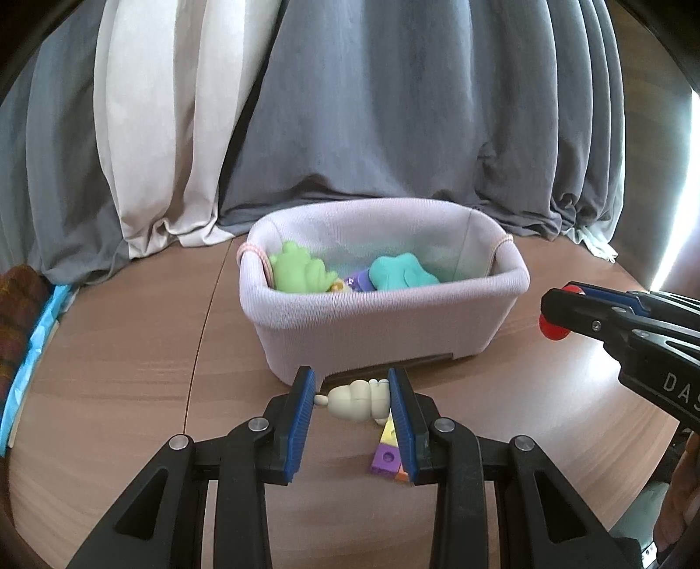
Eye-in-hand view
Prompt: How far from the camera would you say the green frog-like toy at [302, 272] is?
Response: Approximately 19.6 centimeters

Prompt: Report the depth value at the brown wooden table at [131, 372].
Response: Approximately 22.6 centimeters

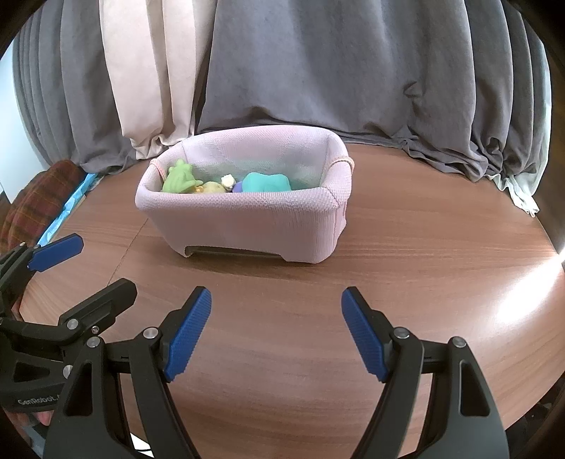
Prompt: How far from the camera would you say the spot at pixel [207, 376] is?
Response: Approximately 16.6 centimeters

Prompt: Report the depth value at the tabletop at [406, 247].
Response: Approximately 25.0 centimeters

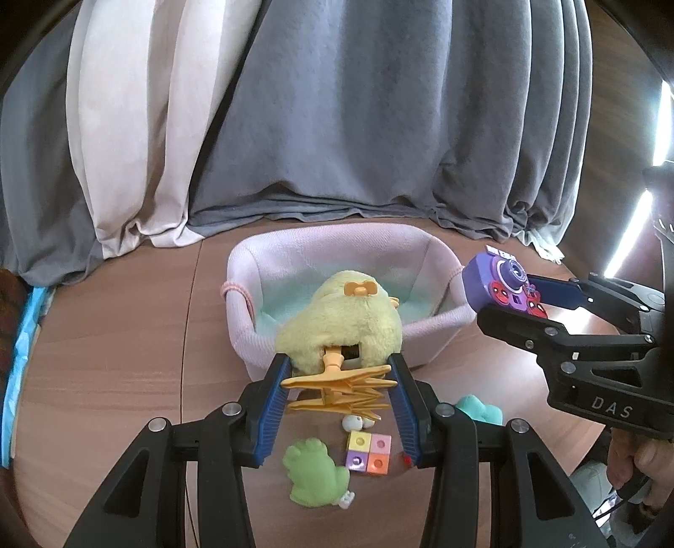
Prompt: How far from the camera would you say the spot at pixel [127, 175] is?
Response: Approximately 26.7 centimeters

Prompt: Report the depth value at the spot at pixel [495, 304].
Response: Approximately 12.3 centimeters

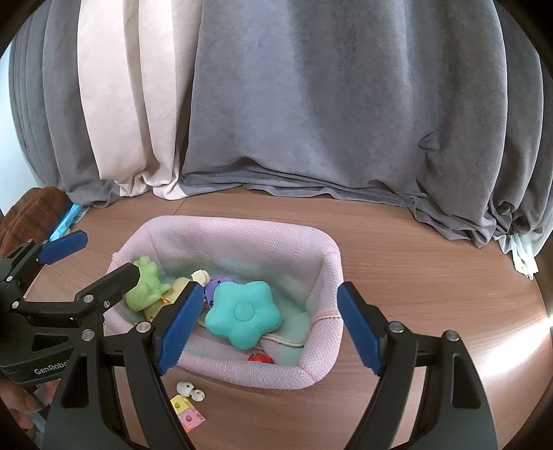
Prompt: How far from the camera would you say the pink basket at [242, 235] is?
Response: Approximately 21.2 centimeters

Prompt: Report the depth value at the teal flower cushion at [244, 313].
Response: Approximately 20.0 centimeters

